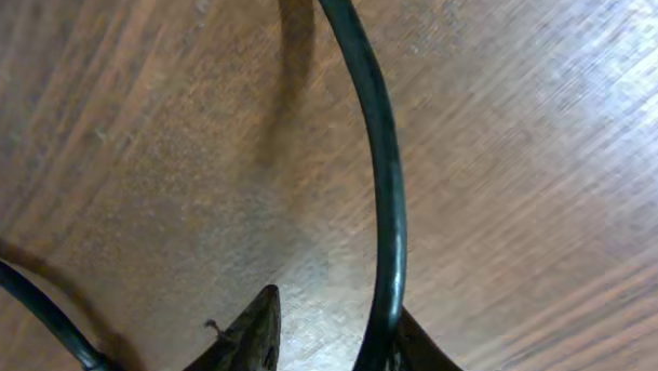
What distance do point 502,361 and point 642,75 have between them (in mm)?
104

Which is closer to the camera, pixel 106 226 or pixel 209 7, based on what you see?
pixel 209 7

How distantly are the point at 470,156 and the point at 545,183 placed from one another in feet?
0.076

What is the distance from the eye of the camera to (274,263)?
11.4cm

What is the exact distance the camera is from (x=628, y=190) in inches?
3.85

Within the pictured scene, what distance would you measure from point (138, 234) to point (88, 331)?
0.055 meters

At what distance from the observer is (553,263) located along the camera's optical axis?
0.110 metres

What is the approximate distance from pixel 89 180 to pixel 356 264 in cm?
8.5

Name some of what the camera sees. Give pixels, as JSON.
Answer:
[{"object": "cable", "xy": [390, 195]}]

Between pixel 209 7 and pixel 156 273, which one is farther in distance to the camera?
pixel 156 273

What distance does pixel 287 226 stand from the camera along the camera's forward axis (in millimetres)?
107

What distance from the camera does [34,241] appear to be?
113 mm

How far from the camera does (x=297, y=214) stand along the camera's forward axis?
10.5 centimetres

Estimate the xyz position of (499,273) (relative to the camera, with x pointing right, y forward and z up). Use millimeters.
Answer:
(54, 112, -28)

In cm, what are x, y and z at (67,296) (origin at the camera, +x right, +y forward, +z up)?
(-9.4, 12.4, -4.0)

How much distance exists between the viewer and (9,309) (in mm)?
128

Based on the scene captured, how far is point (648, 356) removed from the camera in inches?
4.98
